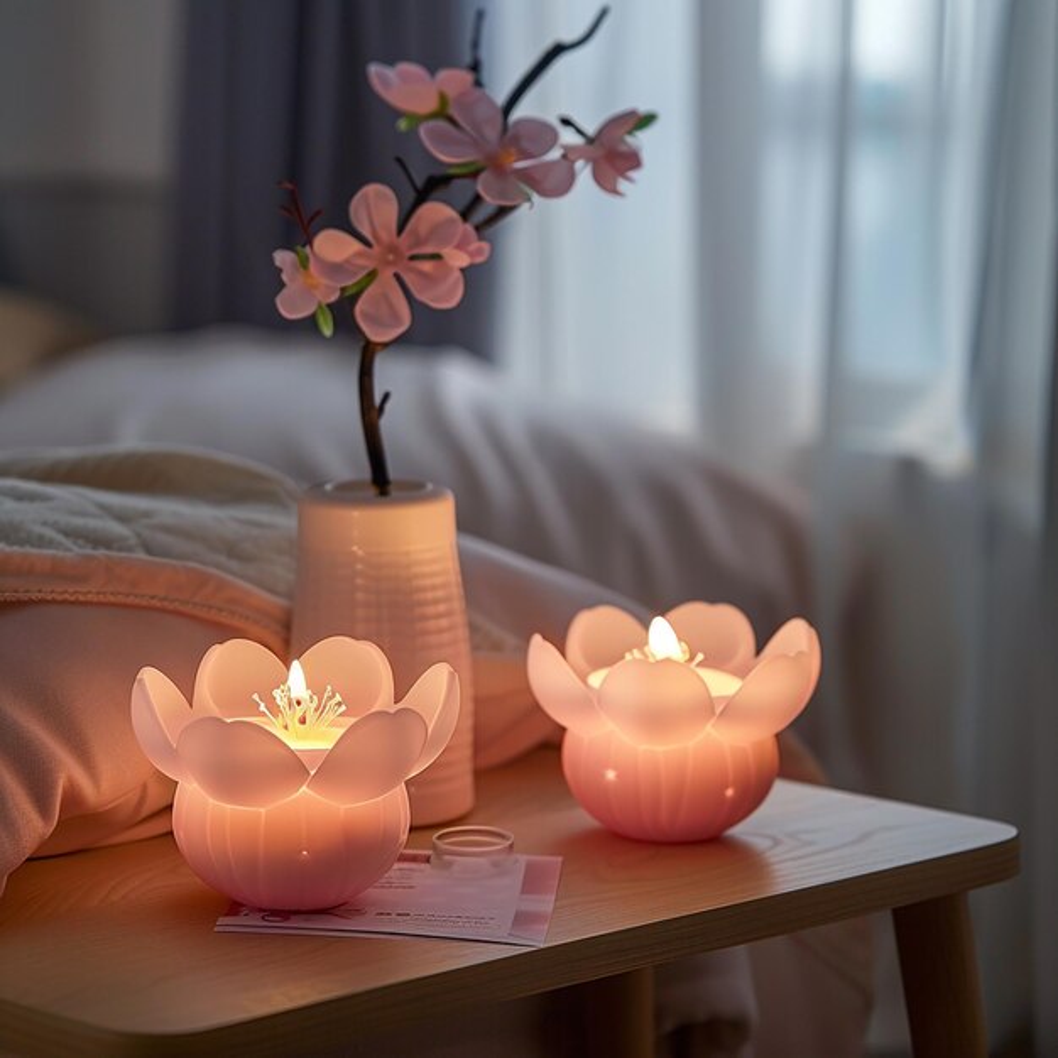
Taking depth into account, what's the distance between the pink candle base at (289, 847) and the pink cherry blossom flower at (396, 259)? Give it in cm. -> approx. 23.5 centimetres
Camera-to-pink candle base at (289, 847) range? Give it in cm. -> approx. 103.8 centimetres
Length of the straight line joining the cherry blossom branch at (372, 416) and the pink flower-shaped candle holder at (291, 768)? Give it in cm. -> approx. 18.6 centimetres
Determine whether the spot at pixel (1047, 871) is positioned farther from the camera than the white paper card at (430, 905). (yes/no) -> yes
